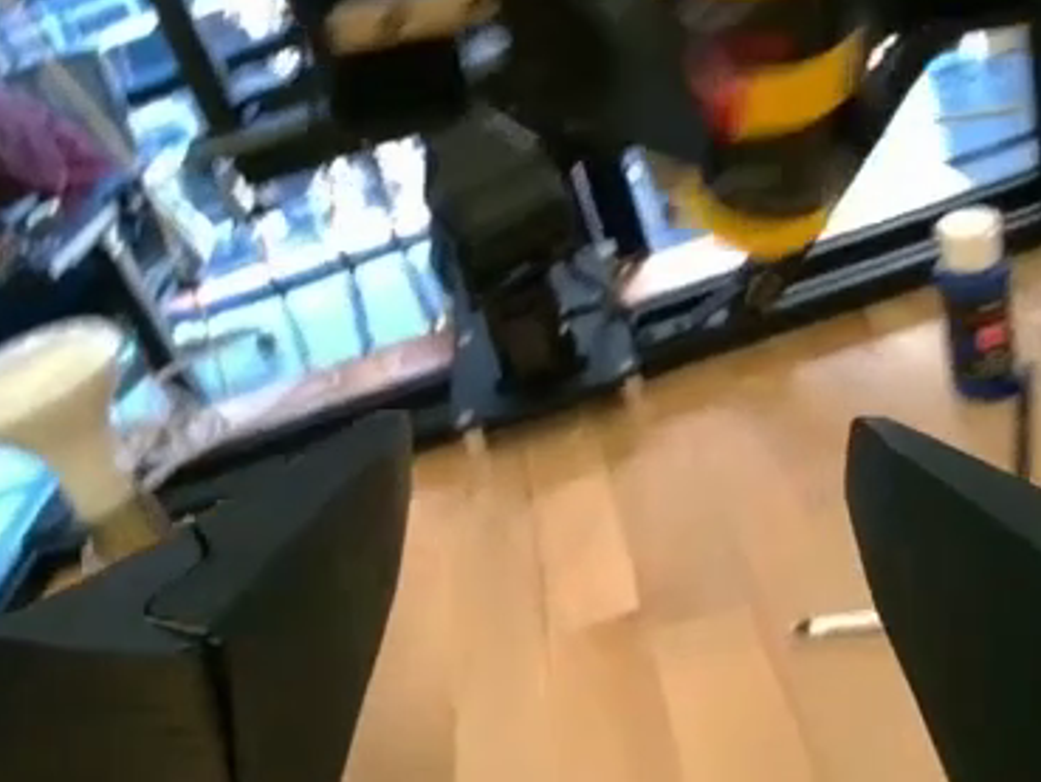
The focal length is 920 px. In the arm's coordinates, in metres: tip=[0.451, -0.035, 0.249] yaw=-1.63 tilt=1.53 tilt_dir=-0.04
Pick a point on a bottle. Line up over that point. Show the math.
Bottle: at (774, 32)
Where the gripper would land: below the picture
Offset right in the picture: about 0.037 m
Offset up in the picture: about 0.051 m
Picture right, in the arm's axes = (cos(yaw), sin(yaw)) = (cos(-1.63), sin(-1.63)) = (-0.059, -0.998)
Picture up, in the arm's axes = (-sin(yaw), cos(yaw)) = (0.998, -0.059)
Move = offset right * picture right + offset up * picture up = 0.037 * (-0.059, -0.998) + 0.051 * (0.998, -0.059) = (0.049, -0.040) m
Goal = tip + move = (0.451, -0.035) + (0.049, -0.040) = (0.500, -0.075) m
Distance to move = sqrt(0.049^2 + (-0.040)^2) = 0.063 m
Already lined up (within 0.02 m)? 0.063 >= 0.02, so no
